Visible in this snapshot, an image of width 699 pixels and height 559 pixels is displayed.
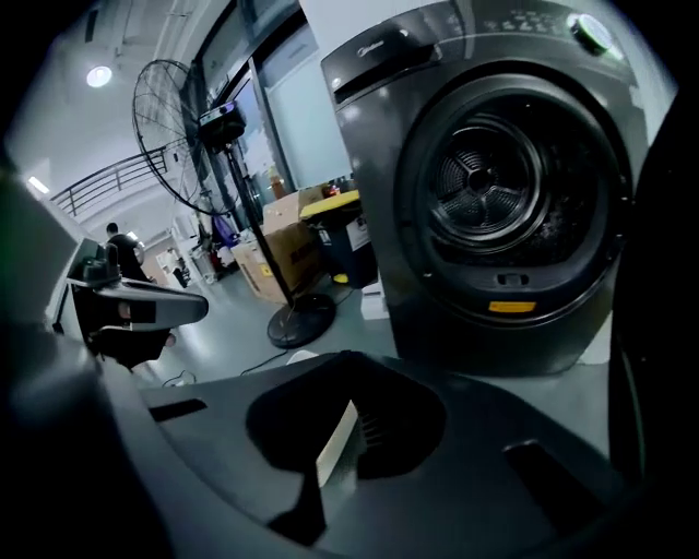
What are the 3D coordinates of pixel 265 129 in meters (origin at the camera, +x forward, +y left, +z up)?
(1.310, 0.939, 1.541)

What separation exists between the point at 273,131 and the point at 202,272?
2.962 m

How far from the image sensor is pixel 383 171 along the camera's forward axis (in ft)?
0.838

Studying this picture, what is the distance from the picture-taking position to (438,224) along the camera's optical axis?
0.284m

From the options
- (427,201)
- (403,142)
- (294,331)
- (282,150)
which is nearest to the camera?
(403,142)

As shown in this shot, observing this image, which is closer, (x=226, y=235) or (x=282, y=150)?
(x=282, y=150)

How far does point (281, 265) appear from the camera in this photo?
99.7 centimetres

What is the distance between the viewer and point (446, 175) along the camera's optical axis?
0.236 meters

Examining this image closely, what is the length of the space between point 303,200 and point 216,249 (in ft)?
7.838

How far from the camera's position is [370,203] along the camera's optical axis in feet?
0.993

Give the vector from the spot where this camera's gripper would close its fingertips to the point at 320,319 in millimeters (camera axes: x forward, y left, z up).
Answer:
(717, 163, -186)

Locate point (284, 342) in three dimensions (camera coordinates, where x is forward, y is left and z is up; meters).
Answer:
(0.737, 0.337, -0.339)

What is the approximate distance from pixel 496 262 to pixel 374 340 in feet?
1.769

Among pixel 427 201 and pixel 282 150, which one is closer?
pixel 427 201

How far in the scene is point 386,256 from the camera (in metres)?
0.350

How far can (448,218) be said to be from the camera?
10.94 inches

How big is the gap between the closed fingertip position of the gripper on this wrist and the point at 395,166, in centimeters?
27.5

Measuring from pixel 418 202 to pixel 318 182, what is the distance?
1.527 m

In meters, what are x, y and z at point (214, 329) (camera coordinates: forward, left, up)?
(1.054, 1.111, -0.451)

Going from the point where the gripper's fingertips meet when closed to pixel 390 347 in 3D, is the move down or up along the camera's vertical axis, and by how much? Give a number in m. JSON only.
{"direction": "down", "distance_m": 0.245}

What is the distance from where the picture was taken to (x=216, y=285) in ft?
7.015

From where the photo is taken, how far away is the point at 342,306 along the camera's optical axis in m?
0.935

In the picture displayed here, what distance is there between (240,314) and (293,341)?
741 mm

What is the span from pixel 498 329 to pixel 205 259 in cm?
360.9

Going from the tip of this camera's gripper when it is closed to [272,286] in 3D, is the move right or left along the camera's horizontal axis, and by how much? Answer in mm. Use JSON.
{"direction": "left", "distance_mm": 540}

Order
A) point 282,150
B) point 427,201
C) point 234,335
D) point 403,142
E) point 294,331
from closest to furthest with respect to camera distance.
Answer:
point 403,142, point 427,201, point 294,331, point 234,335, point 282,150

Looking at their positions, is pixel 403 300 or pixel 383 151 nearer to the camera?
pixel 383 151
